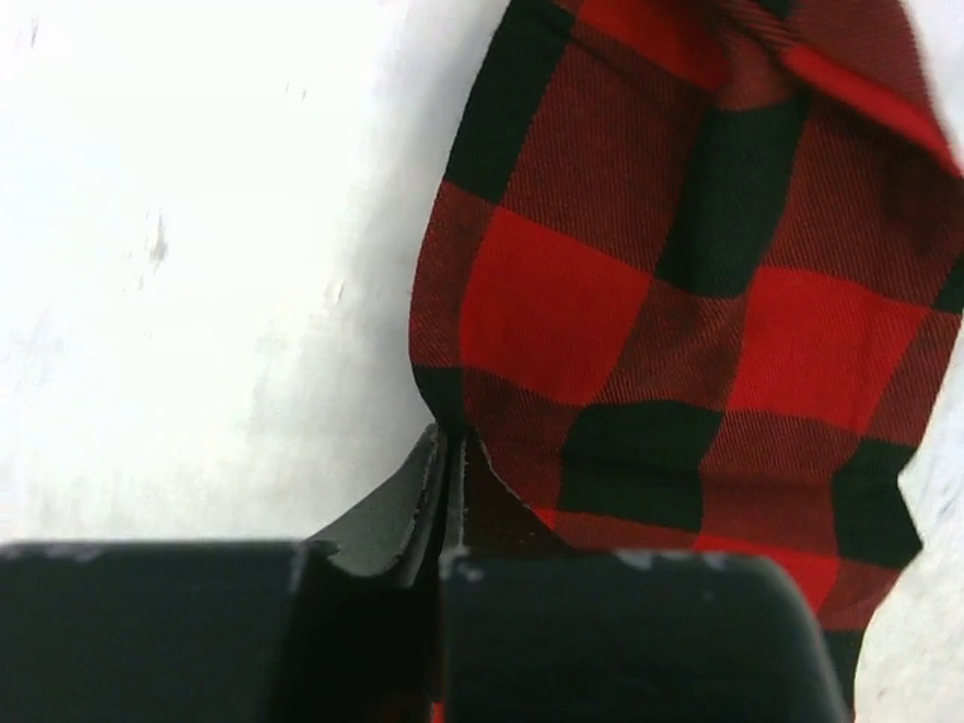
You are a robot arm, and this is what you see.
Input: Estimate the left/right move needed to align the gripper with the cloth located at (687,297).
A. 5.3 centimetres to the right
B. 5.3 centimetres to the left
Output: A
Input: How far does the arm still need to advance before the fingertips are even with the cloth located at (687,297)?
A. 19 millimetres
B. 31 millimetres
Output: A
